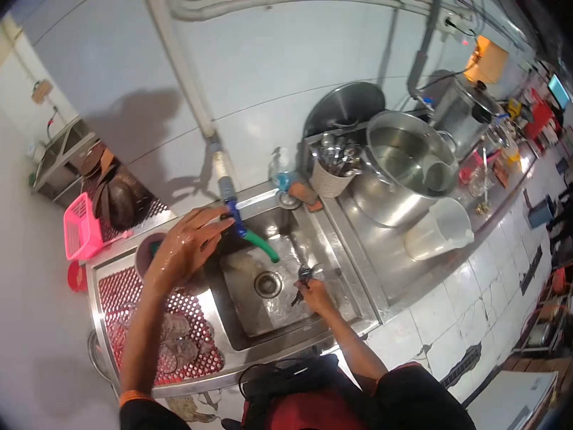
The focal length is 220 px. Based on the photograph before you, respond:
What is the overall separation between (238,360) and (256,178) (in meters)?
0.609

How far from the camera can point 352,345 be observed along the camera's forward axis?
0.419 metres

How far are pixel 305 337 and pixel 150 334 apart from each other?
48.4 cm

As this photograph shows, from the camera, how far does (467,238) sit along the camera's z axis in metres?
0.476

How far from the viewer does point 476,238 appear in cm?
67.0

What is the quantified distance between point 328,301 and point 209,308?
36.6cm

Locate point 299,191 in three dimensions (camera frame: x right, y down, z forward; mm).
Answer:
(46, -81, 751)

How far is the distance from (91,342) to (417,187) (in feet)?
8.079

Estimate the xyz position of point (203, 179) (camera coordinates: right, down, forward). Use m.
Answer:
(-0.252, -0.108, 0.633)

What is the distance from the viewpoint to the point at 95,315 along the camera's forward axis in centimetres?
55.3

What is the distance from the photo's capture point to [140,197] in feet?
2.226

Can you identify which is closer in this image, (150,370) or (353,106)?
(150,370)

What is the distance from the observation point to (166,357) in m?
0.533

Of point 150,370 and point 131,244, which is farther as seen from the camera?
point 131,244

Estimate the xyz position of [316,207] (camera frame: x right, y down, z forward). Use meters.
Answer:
(0.103, -0.027, 0.747)

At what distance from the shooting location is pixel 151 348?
252 mm

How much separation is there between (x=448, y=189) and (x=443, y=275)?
320 millimetres

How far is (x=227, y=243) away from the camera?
0.997 m

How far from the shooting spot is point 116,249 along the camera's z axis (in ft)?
2.238

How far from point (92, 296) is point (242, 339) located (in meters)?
0.673
